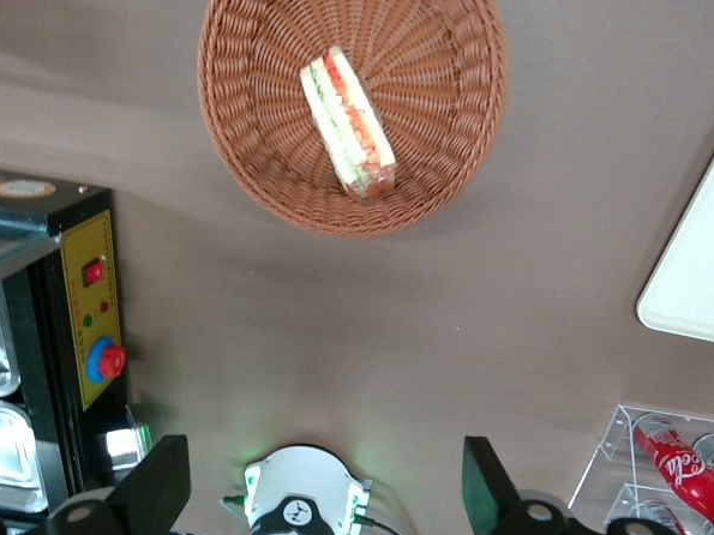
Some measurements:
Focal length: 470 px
(1) how much left or right till im lined up with the round reddish-brown wicker basket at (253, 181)
(a) right by 102 mm (b) left by 102 mm
Solution: (b)
(2) How far are the fingers' ends from the sandwich?
(a) 81 mm (b) 164 mm (c) 332 mm (d) 40 mm
Solution: (c)
(3) Along the direction of approach, how far does the round reddish-brown wicker basket lie ahead of the tips?
(a) 496 mm (b) 244 mm (c) 348 mm (d) 708 mm
Solution: (c)
